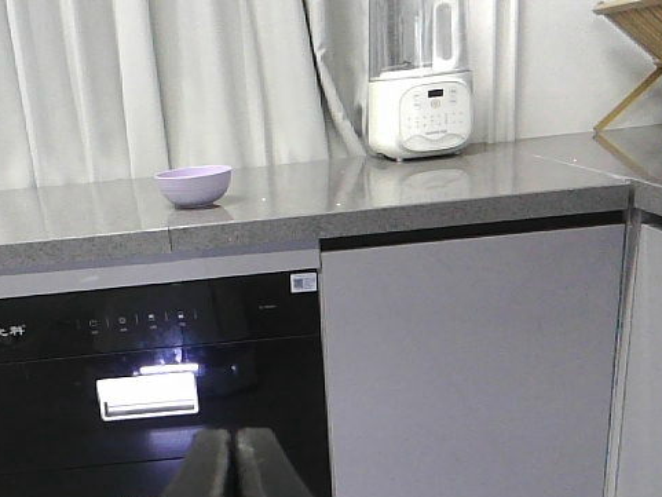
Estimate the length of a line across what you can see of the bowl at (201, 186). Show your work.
Actual span ≈ 11.8 cm
Edge pixels: (160, 190), (230, 184)
Span in pixels = sqrt((230 - 160)^2 + (190 - 184)^2) = 70 px
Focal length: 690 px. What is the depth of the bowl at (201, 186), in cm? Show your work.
Distance from the camera = focal length * actual span / span in pixels = 690 * 11.8 / 70 = 116.3 cm
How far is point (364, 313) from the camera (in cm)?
108.5
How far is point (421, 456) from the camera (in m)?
1.170
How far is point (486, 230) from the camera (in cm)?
103.6
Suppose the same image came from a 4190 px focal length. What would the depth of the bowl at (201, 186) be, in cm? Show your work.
Distance from the camera = focal length * actual span / span in pixels = 4190 * 11.8 / 70 = 706.3 cm
